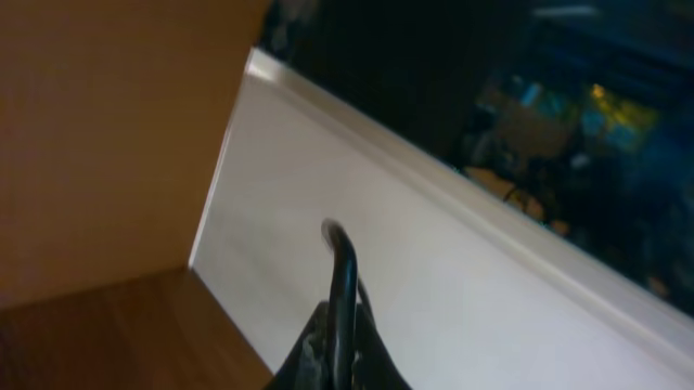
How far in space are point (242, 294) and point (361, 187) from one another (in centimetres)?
29.0

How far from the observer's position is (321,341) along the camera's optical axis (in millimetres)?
70

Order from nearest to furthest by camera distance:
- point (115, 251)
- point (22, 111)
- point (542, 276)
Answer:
point (542, 276), point (22, 111), point (115, 251)

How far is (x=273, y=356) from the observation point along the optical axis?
53.1 cm

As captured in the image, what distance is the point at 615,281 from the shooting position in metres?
0.301

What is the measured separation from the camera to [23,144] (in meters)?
0.363

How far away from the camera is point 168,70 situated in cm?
43.3

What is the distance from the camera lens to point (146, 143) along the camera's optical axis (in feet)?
1.515

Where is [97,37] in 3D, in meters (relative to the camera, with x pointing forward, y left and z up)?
(0.360, 0.260, 0.164)

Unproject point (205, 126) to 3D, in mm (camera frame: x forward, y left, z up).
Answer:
(515, 209, 102)

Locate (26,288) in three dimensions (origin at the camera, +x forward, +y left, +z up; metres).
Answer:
(0.447, 0.412, -0.119)

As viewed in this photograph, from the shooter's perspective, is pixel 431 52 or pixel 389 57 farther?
pixel 389 57

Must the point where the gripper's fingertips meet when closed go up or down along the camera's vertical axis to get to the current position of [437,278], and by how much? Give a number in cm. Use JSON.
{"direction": "down", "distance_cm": 5.5}

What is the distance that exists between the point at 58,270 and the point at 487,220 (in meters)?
0.543

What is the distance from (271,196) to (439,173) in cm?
25.4

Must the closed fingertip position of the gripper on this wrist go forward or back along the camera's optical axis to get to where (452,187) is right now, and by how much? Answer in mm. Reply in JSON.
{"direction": "forward", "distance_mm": 273}

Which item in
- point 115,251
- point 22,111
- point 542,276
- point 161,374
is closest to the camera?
point 542,276

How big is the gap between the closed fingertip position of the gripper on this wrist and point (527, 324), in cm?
29.8

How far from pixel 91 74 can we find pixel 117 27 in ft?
0.188

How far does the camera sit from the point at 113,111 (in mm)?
410

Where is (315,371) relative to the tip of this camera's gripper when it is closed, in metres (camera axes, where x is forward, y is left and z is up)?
(-0.036, 0.005, 0.004)

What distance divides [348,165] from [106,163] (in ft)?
0.992

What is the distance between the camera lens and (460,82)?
1.508ft

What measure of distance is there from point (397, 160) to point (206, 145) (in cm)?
30.6

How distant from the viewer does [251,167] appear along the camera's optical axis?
1.779 ft

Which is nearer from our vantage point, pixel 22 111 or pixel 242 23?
pixel 22 111

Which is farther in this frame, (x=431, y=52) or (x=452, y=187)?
(x=431, y=52)
